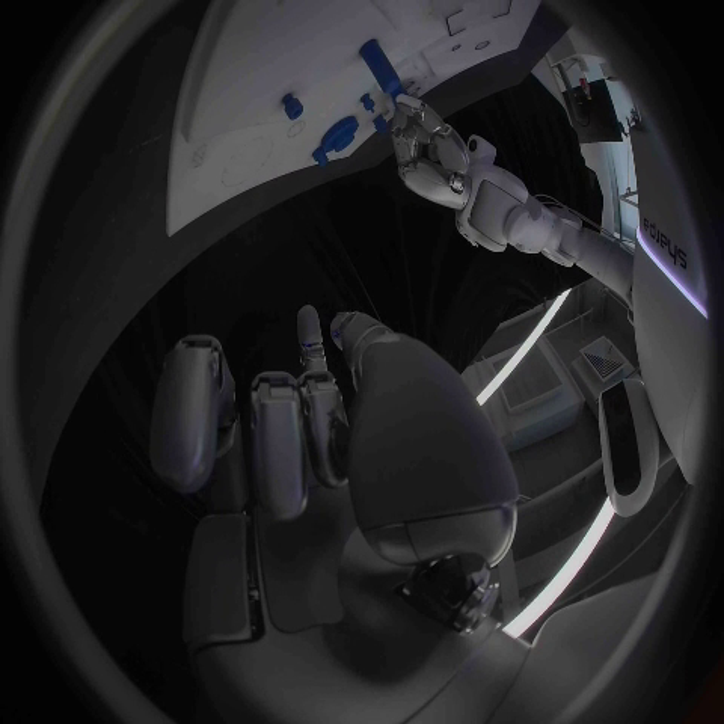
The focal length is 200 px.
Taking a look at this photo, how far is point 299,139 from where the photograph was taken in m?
0.188

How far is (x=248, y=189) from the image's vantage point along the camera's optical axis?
0.204 metres

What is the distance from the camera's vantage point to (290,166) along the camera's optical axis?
237 millimetres

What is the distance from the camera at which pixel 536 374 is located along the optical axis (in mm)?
1615

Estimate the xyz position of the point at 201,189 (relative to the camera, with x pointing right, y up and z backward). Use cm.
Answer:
(-14.9, 13.1, -13.0)

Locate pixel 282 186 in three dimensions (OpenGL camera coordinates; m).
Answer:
(-0.127, 0.237, -0.280)

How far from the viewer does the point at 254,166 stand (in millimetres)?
171

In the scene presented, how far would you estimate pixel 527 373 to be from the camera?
1600 mm

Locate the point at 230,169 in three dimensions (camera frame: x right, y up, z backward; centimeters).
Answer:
(-12.8, 15.4, -14.2)

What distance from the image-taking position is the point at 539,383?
63.80 inches

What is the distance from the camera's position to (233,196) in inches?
7.53

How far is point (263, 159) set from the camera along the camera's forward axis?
0.172 m

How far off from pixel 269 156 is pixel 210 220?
0.333 feet
